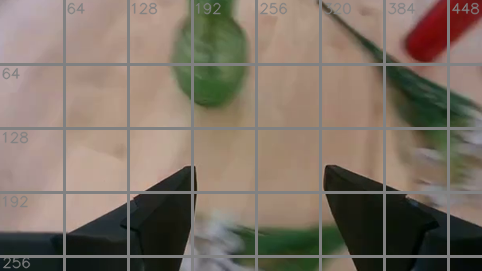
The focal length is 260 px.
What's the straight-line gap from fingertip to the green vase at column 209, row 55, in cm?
14.0cm

